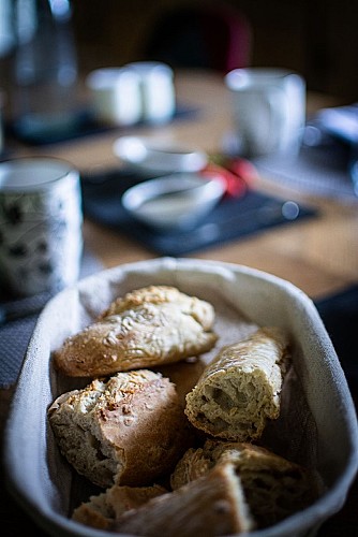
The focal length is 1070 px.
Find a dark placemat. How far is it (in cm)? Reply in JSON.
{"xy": [193, 238], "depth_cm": 104.5}
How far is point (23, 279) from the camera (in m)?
0.949
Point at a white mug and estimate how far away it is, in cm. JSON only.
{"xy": [267, 110], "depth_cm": 123.7}
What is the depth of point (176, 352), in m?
0.805
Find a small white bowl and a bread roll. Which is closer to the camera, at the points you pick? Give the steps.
Small white bowl: at (174, 200), depth ≈ 108.5 cm
Bread roll: at (139, 333), depth ≈ 79.8 cm
Depths: 79.8 < 108.5
Answer: bread roll
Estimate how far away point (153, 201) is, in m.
1.094
